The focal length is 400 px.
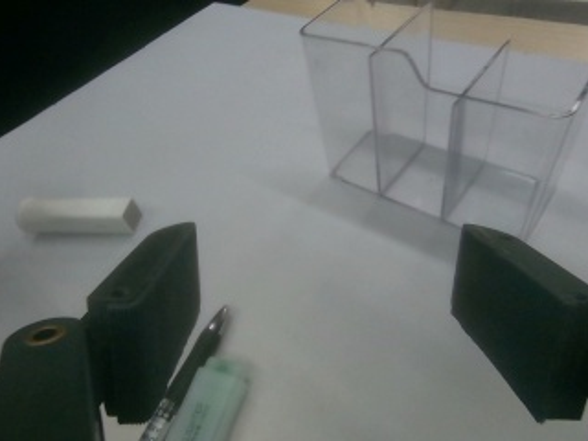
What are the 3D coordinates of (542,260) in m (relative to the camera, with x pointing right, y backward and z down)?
(0.049, -0.078, 0.008)

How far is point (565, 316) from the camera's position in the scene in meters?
0.065

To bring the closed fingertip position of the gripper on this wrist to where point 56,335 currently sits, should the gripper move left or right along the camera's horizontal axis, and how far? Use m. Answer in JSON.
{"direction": "left", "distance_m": 0.045}

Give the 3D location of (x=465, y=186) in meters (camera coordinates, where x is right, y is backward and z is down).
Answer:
(0.087, -0.203, -0.017)

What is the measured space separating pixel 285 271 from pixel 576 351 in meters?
0.176

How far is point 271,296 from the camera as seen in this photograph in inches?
8.86

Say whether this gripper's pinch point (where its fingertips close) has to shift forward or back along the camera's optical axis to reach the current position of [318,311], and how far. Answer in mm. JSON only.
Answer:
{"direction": "forward", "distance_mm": 101}

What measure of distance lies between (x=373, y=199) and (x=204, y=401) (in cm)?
15.3

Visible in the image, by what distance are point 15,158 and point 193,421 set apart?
33.5 centimetres

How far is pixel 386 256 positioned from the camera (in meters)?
0.227

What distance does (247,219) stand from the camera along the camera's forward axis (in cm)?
26.7

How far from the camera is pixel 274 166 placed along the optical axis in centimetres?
29.6

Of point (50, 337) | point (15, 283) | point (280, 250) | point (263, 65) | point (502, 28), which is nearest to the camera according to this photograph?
point (50, 337)

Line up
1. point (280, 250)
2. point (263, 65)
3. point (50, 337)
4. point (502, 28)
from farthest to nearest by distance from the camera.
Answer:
point (263, 65), point (280, 250), point (502, 28), point (50, 337)

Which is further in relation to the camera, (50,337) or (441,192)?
(441,192)

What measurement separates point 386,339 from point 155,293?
0.152m

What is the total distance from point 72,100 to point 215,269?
0.314 m

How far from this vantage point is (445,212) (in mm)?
227

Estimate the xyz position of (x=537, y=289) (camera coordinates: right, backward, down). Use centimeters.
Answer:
(4.3, -7.1, 1.2)

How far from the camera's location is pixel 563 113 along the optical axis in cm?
14.8

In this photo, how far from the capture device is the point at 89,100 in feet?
1.390

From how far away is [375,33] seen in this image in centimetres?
22.9

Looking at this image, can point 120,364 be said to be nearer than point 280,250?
Yes

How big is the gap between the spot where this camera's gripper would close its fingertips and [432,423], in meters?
0.110

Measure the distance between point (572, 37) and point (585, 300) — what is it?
0.164 meters

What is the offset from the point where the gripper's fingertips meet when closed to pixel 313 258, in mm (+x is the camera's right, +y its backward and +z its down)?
(4, -124, 16)

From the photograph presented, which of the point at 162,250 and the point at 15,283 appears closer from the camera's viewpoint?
the point at 162,250
